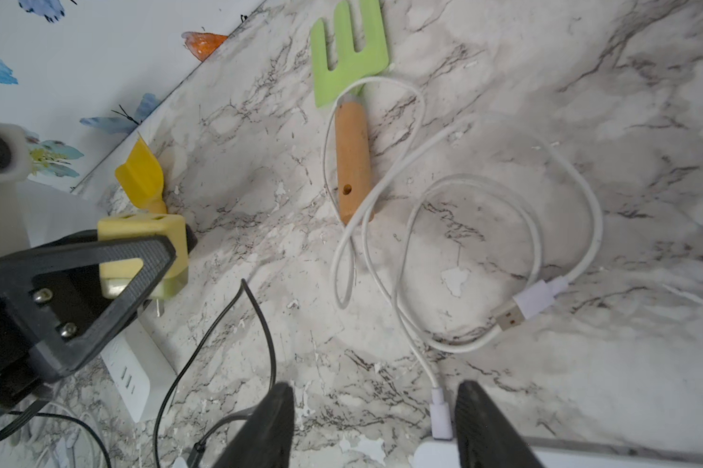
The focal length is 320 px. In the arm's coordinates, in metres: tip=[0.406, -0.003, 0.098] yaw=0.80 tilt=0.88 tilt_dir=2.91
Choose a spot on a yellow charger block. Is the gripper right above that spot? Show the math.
Yellow charger block: pixel (143, 226)
Going straight down, the gripper lands at: (457, 363)
Error right in the picture ≈ -0.130 m
Error up in the picture ≈ 0.065 m
Picture right, in the arm's axes = (cos(yaw), sin(yaw)) = (cos(0.80), sin(0.80)) = (0.697, 0.717)
Picture up, in the arm's axes = (-sin(yaw), cos(yaw)) = (-0.717, 0.697)
Move = error right × picture right + error up × picture up = -0.130 × (0.697, 0.717) + 0.065 × (-0.717, 0.697) = (-0.137, -0.048) m
New position = tip + move = (0.406, -0.003) + (-0.137, -0.048) = (0.269, -0.051) m
Length of the move = √((-0.137)² + (-0.048)²) = 0.145 m
Lined up (within 0.02 m)? 0.145 ≥ 0.02, so no
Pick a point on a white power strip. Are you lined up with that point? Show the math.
White power strip: pixel (131, 376)
Going straight down, the gripper lands at: (457, 363)
Error right in the picture ≈ -0.315 m
Error up in the picture ≈ -0.034 m
Picture right, in the arm's axes = (cos(yaw), sin(yaw)) = (cos(0.80), sin(0.80)) = (0.697, 0.717)
Picture up, in the arm's axes = (-sin(yaw), cos(yaw)) = (-0.717, 0.697)
Move = error right × picture right + error up × picture up = -0.315 × (0.697, 0.717) + (-0.034) × (-0.717, 0.697) = (-0.195, -0.250) m
New position = tip + move = (0.406, -0.003) + (-0.195, -0.250) = (0.211, -0.253) m
Length of the move = √((-0.195)² + (-0.250)²) = 0.317 m
Lined up (within 0.02 m)? 0.317 ≥ 0.02, so no
